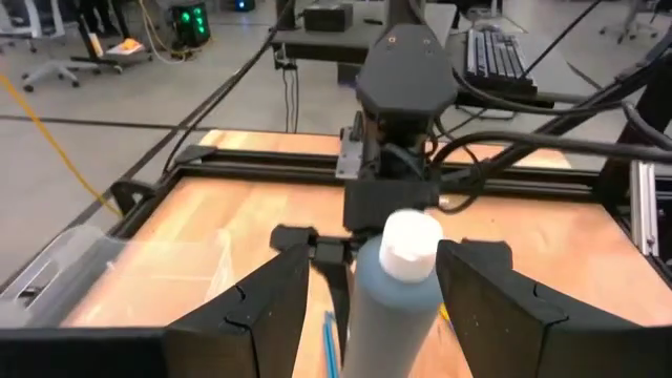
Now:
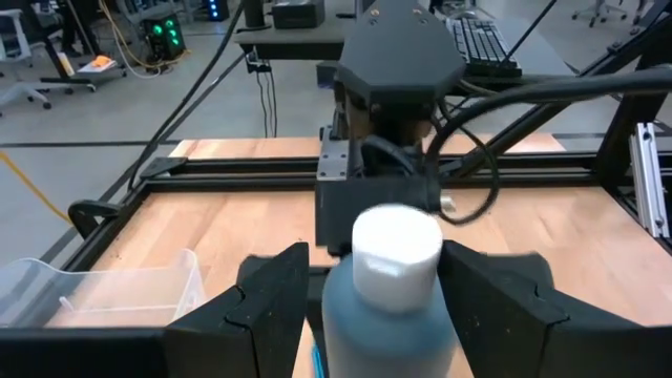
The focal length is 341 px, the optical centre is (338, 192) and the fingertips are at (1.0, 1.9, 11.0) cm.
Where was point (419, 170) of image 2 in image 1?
[425, 177]
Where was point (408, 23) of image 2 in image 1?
[417, 53]
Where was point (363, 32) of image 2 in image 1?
[380, 56]
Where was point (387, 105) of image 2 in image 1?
[393, 121]
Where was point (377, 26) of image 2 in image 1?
[392, 53]
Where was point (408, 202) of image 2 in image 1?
[415, 201]
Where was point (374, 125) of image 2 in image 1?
[384, 134]
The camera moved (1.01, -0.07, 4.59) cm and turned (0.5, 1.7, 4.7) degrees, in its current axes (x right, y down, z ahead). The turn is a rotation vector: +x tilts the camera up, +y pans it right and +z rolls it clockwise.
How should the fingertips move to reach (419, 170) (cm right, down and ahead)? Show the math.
Same point in image 1: (425, 177)
Lens distortion: small
With the camera's turn undone = (425, 177) rotated by (-0.5, -1.7, -4.7) degrees = (413, 173)
Parallax in x = 413 - 419 = -6 px, too small to triangulate
Estimated depth ≈ 17.2 cm
Right of the camera = (x - centre x) · depth / focal length = (419 - 338) · 17.2 / 341 = 4.1 cm
Down from the camera = (y - centre y) · depth / focal length = (170 - 192) · 17.2 / 341 = -1.1 cm
Offset = (right, down, depth) - fingertips = (4.1, -1.1, 17.2) - (1.0, 1.9, 11.0) = (3.1, -3.0, 6.2) cm
Between the fingers? no
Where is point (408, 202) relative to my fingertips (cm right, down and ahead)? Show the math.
Same point in image 1: (415, 201)
Lens distortion: small
With the camera's turn undone = (415, 201) rotated by (-0.5, -1.7, -4.7) degrees = (405, 198)
Parallax in y = 198 - 202 = -4 px, too small to triangulate
Estimated depth ≈ 15.5 cm
Right of the camera = (x - centre x) · depth / focal length = (408 - 338) · 15.5 / 341 = 3.2 cm
Down from the camera = (y - centre y) · depth / focal length = (202 - 192) · 15.5 / 341 = 0.5 cm
Offset = (right, down, depth) - fingertips = (3.2, 0.5, 15.5) - (1.0, 1.9, 11.0) = (2.2, -1.4, 4.5) cm
Between the fingers? no
